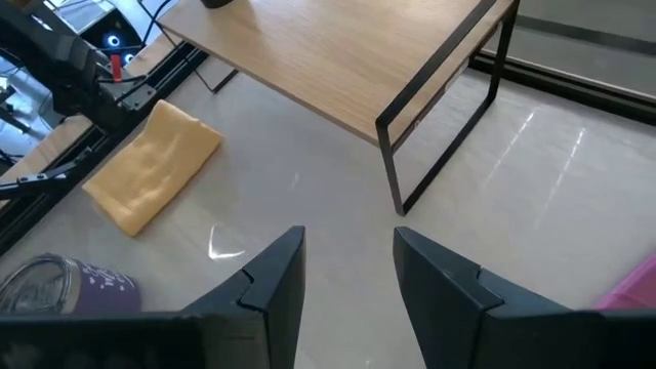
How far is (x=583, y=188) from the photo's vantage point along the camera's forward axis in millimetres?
356

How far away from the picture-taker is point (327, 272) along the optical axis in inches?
15.22

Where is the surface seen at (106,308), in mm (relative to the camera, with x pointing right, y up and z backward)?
(-252, -141, -376)

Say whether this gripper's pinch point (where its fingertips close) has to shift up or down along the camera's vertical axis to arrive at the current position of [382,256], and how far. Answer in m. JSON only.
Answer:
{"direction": "down", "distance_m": 0.063}

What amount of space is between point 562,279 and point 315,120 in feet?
1.173

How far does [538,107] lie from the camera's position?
41.4cm

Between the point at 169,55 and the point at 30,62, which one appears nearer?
the point at 30,62

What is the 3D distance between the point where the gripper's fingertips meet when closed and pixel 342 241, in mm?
295

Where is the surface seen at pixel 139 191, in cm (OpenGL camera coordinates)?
(-27.6, -1.0, -48.9)

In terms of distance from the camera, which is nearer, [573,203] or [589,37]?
[573,203]

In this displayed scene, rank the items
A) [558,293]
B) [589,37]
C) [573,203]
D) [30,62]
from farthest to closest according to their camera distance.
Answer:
[589,37] → [30,62] → [573,203] → [558,293]

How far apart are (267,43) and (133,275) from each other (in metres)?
0.352

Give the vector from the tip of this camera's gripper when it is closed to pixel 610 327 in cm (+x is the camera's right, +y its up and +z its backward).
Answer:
(2.2, 0.2, 7.1)

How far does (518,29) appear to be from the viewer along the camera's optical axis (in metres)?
1.614

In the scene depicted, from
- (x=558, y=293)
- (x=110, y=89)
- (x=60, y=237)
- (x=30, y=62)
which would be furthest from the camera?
(x=110, y=89)

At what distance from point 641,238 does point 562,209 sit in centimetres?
6.8

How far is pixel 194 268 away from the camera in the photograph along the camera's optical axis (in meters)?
0.433

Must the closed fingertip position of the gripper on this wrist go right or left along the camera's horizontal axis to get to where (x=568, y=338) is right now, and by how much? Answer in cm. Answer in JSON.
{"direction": "right", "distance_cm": 2.1}

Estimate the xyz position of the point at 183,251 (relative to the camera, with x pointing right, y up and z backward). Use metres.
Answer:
(-0.194, -0.091, -0.449)

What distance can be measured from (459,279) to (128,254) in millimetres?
512

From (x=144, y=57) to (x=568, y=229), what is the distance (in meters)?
0.790

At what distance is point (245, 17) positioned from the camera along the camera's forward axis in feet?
1.324

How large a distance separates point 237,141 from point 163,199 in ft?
0.447

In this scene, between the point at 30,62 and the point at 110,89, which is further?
the point at 110,89

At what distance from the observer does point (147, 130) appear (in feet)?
1.784

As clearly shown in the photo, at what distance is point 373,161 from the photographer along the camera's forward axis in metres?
0.440

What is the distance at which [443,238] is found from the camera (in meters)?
0.371
